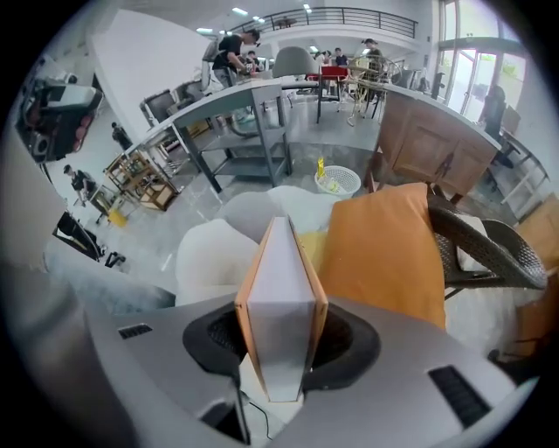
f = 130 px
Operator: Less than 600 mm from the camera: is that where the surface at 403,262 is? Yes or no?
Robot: yes
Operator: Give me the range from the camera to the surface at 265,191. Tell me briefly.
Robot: It's roughly 1208 mm from the lens.
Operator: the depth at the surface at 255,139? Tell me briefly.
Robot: The camera is 841 mm from the surface at 255,139.
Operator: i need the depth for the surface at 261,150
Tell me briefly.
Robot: Estimated at 1144 mm.
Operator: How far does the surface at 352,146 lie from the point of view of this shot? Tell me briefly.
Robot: Roughly 885 mm.
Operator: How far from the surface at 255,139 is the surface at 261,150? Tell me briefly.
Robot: Around 316 mm, point to point.
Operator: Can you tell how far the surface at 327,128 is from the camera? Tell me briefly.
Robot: Roughly 1148 mm.
